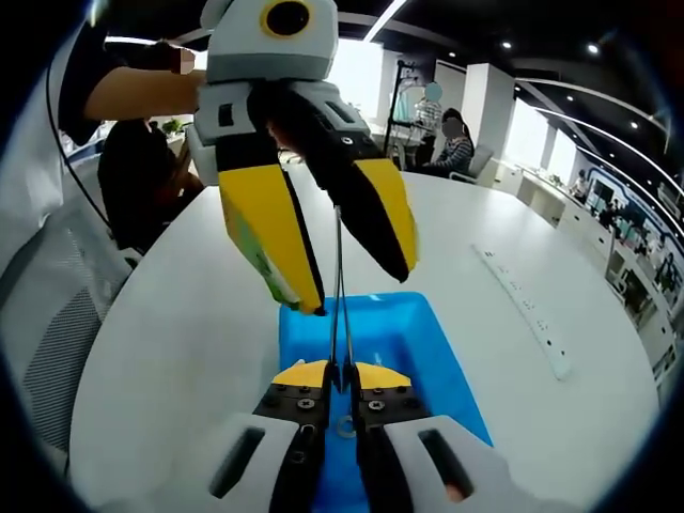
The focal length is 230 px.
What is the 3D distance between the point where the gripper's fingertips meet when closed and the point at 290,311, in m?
0.063

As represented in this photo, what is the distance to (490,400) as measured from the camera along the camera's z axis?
15.1 centimetres

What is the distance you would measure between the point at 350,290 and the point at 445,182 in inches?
25.72

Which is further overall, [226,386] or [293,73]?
[226,386]

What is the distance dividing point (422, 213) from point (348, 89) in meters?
3.918

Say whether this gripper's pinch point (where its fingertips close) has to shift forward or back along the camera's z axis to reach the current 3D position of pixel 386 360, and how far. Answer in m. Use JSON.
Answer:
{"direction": "forward", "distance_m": 0.062}

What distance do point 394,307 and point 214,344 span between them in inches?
6.79

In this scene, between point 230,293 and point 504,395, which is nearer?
point 504,395

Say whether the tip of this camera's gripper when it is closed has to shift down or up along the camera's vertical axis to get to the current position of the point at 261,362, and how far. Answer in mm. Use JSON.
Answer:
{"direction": "down", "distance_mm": 27}

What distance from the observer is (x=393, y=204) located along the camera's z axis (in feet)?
0.274

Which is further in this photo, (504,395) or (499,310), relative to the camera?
(499,310)

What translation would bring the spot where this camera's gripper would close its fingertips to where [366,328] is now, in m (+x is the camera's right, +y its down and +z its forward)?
(0.016, -0.001, 0.073)

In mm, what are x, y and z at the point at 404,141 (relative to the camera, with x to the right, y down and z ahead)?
(603, -1185, 1951)

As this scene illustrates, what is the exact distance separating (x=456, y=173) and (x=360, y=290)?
1.995m

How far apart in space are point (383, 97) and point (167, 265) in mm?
4290

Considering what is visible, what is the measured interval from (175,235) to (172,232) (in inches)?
0.76

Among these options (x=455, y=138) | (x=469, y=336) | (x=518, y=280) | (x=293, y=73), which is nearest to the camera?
(x=293, y=73)

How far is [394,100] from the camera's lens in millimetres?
1446

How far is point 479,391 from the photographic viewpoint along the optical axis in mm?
160

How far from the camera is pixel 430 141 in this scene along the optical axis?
206.3 centimetres

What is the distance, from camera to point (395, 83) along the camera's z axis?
139.7cm

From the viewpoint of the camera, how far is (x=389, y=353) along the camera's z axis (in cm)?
19.4

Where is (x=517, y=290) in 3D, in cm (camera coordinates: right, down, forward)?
(28.0, 4.6, 28.2)

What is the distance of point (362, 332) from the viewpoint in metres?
0.200

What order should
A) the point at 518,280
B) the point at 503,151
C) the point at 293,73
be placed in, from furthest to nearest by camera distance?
the point at 503,151, the point at 518,280, the point at 293,73

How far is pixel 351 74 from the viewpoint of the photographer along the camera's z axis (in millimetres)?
2923

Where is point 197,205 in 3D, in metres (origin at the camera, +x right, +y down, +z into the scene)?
(-0.316, -0.120, 0.403)
